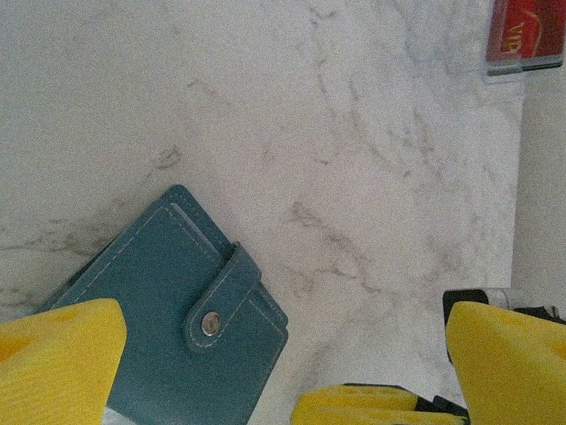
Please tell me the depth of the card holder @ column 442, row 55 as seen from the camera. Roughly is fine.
about 36 cm

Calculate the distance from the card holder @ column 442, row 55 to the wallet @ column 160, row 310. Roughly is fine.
about 37 cm

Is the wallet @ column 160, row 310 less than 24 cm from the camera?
yes

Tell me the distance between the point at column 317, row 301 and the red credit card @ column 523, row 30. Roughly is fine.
about 29 cm

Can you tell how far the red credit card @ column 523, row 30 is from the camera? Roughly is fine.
about 30 cm

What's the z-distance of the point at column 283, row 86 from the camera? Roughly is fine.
about 20 cm

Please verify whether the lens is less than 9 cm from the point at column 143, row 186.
no

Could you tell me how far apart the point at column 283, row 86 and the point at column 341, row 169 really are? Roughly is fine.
about 7 cm

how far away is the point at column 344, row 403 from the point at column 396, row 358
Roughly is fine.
about 16 cm

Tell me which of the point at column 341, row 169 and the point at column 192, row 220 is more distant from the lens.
the point at column 341, row 169

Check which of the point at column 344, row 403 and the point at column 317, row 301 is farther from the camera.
the point at column 317, row 301

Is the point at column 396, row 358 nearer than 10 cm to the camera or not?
no

